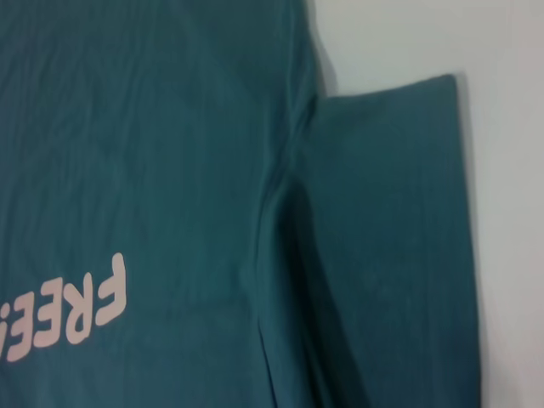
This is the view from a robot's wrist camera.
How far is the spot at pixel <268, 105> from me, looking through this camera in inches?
12.9
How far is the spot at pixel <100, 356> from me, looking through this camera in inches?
14.0
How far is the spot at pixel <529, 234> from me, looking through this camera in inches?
8.5
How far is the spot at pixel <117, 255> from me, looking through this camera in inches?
14.9
